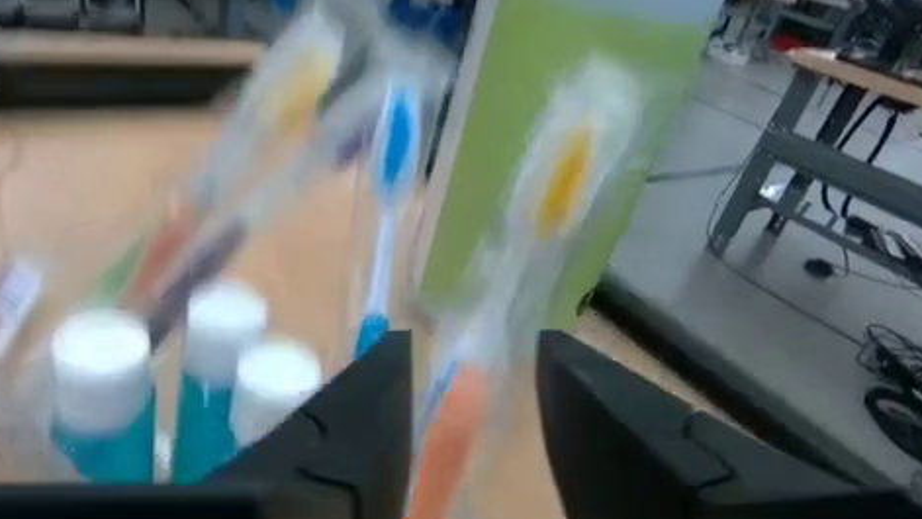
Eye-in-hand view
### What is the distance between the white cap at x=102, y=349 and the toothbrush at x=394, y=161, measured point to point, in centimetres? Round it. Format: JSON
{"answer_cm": 9}

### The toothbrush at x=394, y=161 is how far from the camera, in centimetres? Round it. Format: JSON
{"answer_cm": 17}

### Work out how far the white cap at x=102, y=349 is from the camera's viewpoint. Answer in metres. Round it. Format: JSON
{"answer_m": 0.16}

